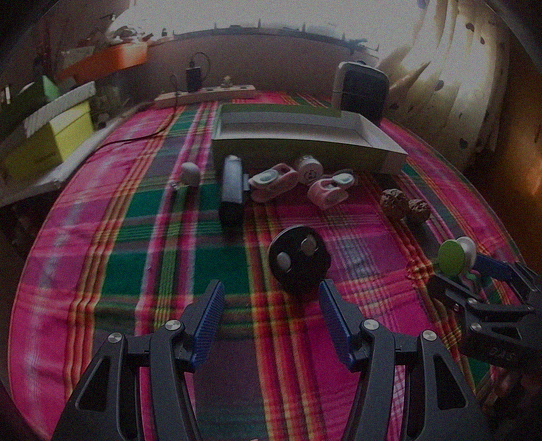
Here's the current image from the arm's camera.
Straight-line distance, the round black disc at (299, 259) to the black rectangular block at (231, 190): 7 centimetres.
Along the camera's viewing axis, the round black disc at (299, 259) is 12 centimetres out.
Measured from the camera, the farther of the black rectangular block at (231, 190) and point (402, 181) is point (402, 181).
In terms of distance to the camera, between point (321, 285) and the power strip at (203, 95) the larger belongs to the power strip at (203, 95).
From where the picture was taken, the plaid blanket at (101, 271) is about 12 centimetres away.
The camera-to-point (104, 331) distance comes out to 9 centimetres.
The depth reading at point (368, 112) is 34 centimetres.
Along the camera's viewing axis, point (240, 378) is 9 centimetres out.
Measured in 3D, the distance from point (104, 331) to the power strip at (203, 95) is 51 centimetres.
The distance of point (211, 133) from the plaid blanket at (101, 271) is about 24 centimetres.
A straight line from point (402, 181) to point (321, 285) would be 22 centimetres long.
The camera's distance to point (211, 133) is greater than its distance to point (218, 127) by 4 centimetres.
